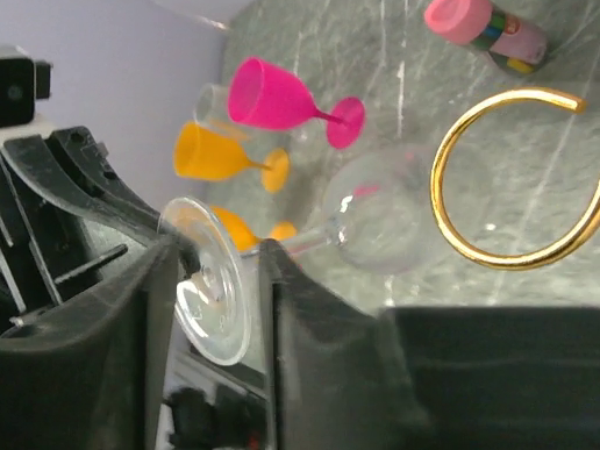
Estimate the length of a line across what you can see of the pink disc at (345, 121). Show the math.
Real size ≈ 7.2 cm
Endpoints: (340, 148), (351, 97)
Size in the image = √((351 − 340)² + (148 − 97)²) = 52 px
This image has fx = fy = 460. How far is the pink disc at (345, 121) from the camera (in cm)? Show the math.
Distance from the camera = focal length × real size / size in the image = 460 × 7.2 / 52 = 63.7 cm
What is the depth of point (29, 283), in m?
0.23
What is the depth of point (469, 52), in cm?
48.5
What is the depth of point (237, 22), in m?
1.00
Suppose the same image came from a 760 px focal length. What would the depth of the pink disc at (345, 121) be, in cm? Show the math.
Distance from the camera = focal length × real size / size in the image = 760 × 7.2 / 52 = 105.2 cm
